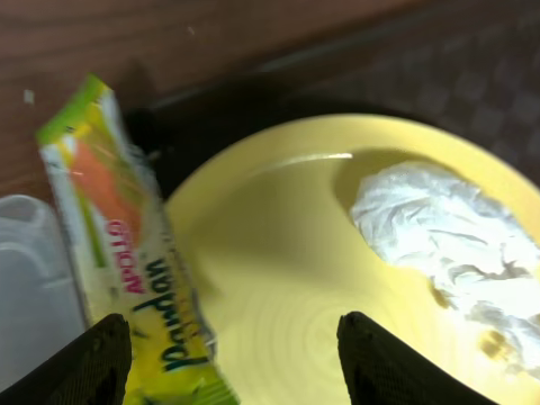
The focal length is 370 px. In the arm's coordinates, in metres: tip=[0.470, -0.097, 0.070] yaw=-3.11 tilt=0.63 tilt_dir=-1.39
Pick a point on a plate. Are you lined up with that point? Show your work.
Plate: at (289, 270)
Going straight down, the gripper lands at: (246, 304)
Gap right in the picture ≈ 0.019 m
Gap up in the picture ≈ 0.015 m
Picture right, in the arm's axes = (cos(yaw), sin(yaw)) = (cos(-3.11), sin(-3.11)) = (-1.000, -0.032)
Picture up, in the arm's axes = (-sin(yaw), cos(yaw)) = (0.032, -1.000)
Move = gap right · picture right + gap up · picture up = 0.019 · (-1.000, -0.032) + 0.015 · (0.032, -1.000) = (-0.019, -0.016) m
Target = tip + move = (0.470, -0.097) + (-0.019, -0.016) = (0.451, -0.113) m
Distance to move = √((-0.019)² + (-0.016)²) = 0.025 m
Lined up (within 0.02 m)? 0.025 ≥ 0.02, so no
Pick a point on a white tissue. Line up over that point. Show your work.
White tissue: at (434, 226)
Going straight down, the gripper lands at: (246, 304)
Gap right in the picture ≈ 0.077 m
Gap up in the picture ≈ 0.034 m
Picture right, in the arm's axes = (cos(yaw), sin(yaw)) = (cos(-3.11), sin(-3.11)) = (-1.000, -0.032)
Picture up, in the arm's axes = (-sin(yaw), cos(yaw)) = (0.032, -1.000)
Move = gap right · picture right + gap up · picture up = 0.077 · (-1.000, -0.032) + 0.034 · (0.032, -1.000) = (-0.076, -0.036) m
Target = tip + move = (0.470, -0.097) + (-0.076, -0.036) = (0.394, -0.133) m
Distance to move = √((-0.076)² + (-0.036)²) = 0.084 m
Already lined up (within 0.02 m)? 0.084 ≥ 0.02, so no
